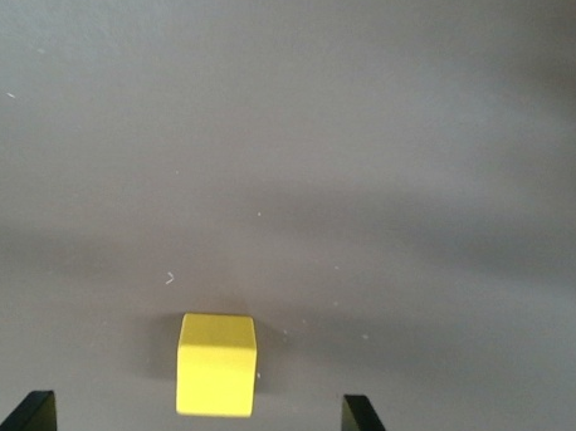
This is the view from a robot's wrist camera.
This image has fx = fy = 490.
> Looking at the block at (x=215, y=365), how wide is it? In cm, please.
5.0 centimeters
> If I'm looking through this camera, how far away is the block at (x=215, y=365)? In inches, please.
12.2 inches
